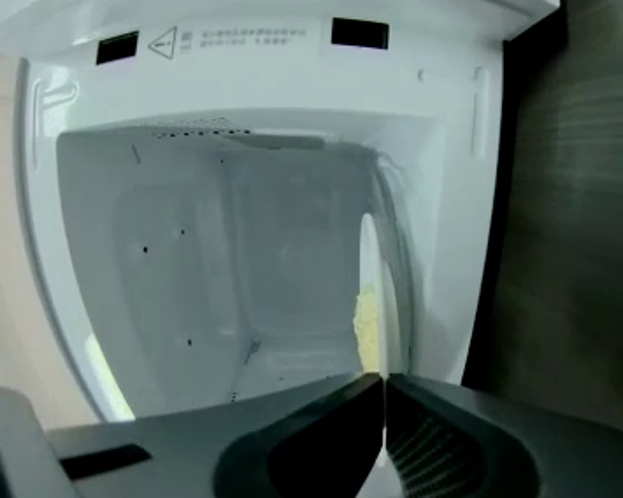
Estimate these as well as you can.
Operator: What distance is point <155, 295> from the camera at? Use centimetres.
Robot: around 24.6 cm
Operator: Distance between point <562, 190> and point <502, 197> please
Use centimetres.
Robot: around 4.0 cm
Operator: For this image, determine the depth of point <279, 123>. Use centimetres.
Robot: around 12.3 cm
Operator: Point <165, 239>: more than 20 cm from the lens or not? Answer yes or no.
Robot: yes
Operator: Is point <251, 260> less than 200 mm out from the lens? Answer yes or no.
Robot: no
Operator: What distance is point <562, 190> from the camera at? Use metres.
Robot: around 0.076 m
